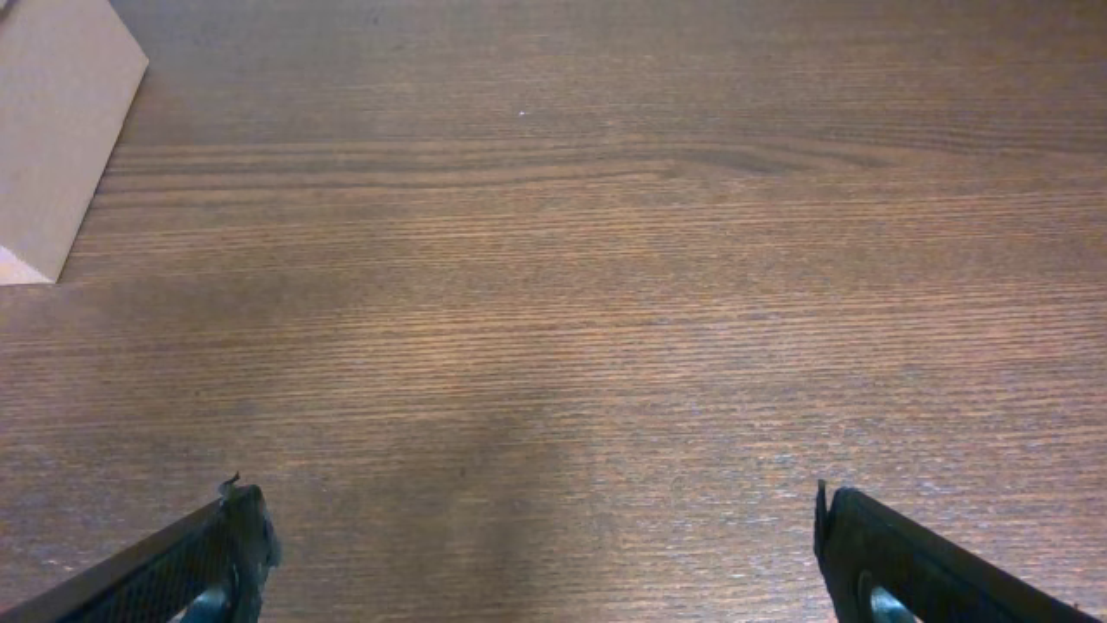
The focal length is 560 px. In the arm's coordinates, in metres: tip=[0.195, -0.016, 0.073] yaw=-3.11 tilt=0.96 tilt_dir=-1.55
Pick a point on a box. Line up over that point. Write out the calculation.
Box: pixel (75, 61)
Where the gripper would land: (543, 570)
Offset right in the image ≈ -0.197 m
Offset up in the image ≈ 0.187 m
Image right, in the arm's axes = (cos(yaw), sin(yaw)) = (cos(-3.11), sin(-3.11)) = (-1.000, -0.032)
Image up, in the arm's axes = (-sin(yaw), cos(yaw)) = (0.032, -1.000)
Move = offset right * image right + offset up * image up = -0.197 * (-1.000, -0.032) + 0.187 * (0.032, -1.000) = (0.203, -0.181) m
Target = tip + move = (0.195, -0.016) + (0.203, -0.181) = (0.398, -0.197) m
Distance to move = sqrt(0.203^2 + (-0.181)^2) = 0.272 m
Already lined up (within 0.02 m)? 0.272 >= 0.02, so no
